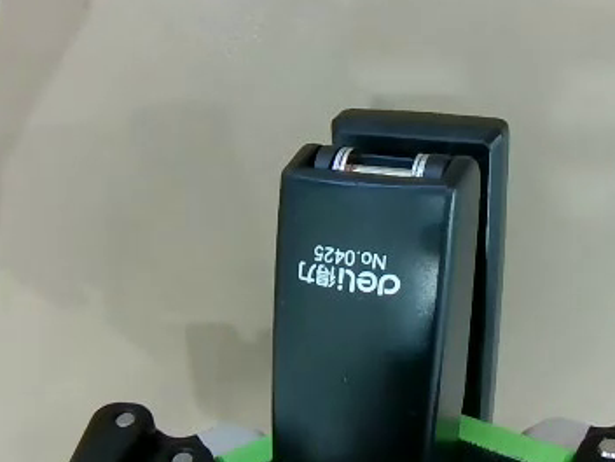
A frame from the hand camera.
How much distance separates the camera from the black stapler near x=364, y=315 in cm? Leave out the unit. -> 8.8
Of the surface at x=390, y=77 and the surface at x=21, y=252, which lies nearer to the camera? -> surface at x=390, y=77
depth from camera for the surface at x=525, y=62
Answer in cm. Leave out the unit. -> 14.3
Tell me: the surface at x=381, y=287 or the surface at x=586, y=135, which is nearer the camera? -> surface at x=381, y=287
What's the camera depth reading for the surface at x=565, y=2 in cm? Leave out the unit. -> 13.8
What distance is the surface at x=462, y=18 from the camera at in cm? Leave out the unit. -> 14.1
How far are the black stapler near x=364, y=315 and the surface at x=390, y=77 from each other in cm? Leave out the unit. -> 7.8
